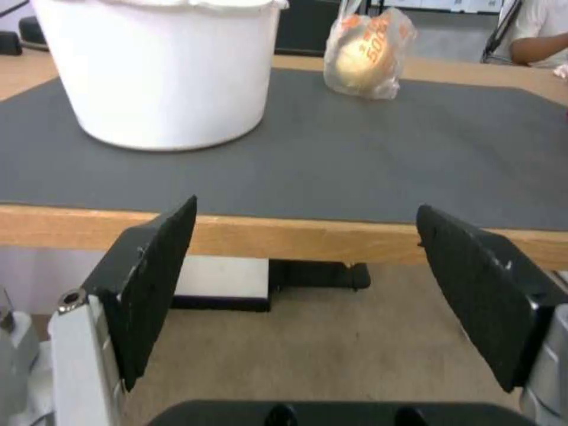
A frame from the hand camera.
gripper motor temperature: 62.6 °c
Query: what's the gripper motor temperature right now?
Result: 62.6 °c
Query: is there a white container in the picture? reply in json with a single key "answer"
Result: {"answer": "yes"}
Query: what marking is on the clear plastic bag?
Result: it has orange printed lettering on it.
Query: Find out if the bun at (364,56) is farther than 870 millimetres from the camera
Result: no
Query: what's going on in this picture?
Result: a gripper with two black fingers faces a wood-edged table that has a big white tub and a round, tan item in a clear plastic bag on it.
